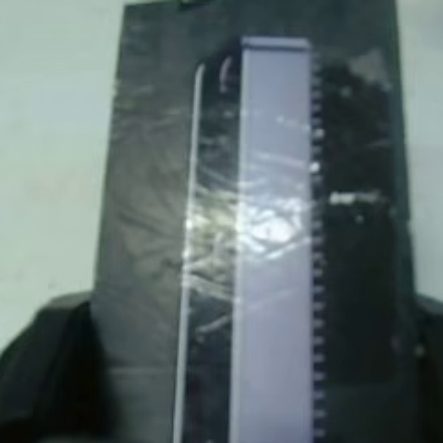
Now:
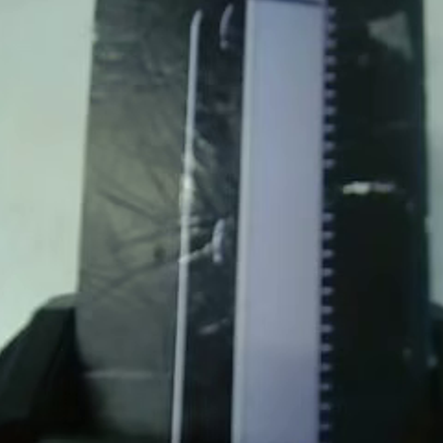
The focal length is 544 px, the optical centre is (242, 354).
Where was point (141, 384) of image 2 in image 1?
moved
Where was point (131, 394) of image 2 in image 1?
moved
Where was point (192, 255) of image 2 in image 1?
moved
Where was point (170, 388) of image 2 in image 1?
moved
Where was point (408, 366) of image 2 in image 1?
moved
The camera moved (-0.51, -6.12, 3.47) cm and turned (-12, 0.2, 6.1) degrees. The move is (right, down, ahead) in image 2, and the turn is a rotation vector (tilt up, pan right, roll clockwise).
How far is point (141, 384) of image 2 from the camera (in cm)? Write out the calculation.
In image 1: it moved, so can't triangulate
Estimated depth ≈ 8.4 cm
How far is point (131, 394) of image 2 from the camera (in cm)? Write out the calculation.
In image 1: it moved, so can't triangulate
Estimated depth ≈ 8.4 cm
